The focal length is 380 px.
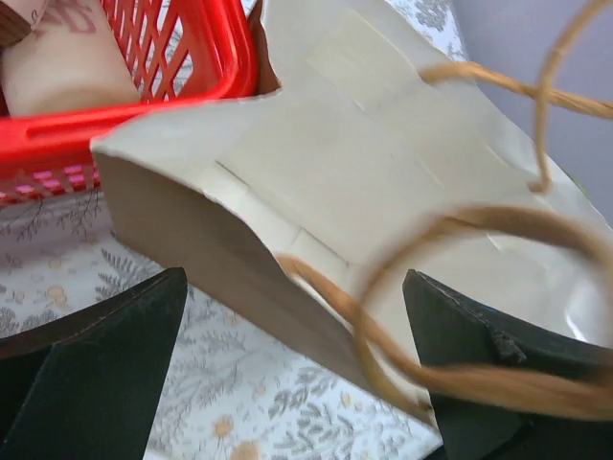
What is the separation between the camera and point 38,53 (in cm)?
21.7

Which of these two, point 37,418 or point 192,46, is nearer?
point 37,418

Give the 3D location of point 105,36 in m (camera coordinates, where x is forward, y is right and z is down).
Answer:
(0.250, -0.130, -0.132)

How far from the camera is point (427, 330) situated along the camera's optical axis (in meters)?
0.125

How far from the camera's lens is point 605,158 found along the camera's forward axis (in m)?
0.442

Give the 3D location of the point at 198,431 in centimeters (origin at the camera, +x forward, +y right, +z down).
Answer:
(34.7, -9.3, 18.4)

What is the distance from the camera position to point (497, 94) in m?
0.525

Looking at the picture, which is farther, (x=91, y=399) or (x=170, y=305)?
(x=170, y=305)

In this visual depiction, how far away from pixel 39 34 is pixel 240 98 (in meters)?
0.169

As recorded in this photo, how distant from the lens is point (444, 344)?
0.110m

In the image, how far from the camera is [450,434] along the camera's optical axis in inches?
4.15

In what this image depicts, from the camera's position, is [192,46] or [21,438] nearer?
[21,438]

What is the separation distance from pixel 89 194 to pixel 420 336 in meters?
0.304

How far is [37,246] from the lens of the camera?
1.005 ft

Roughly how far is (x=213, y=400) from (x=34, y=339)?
1.013ft

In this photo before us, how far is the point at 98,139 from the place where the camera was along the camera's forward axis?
111 mm

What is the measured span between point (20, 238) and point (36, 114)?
13.2cm
